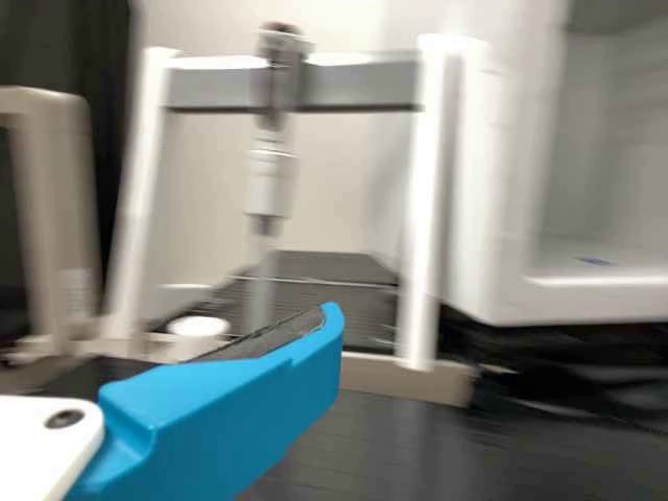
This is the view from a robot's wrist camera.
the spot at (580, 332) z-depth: 0.41 meters.
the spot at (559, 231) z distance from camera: 0.68 meters.
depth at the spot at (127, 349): 0.45 meters.
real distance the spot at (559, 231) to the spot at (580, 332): 0.30 meters.
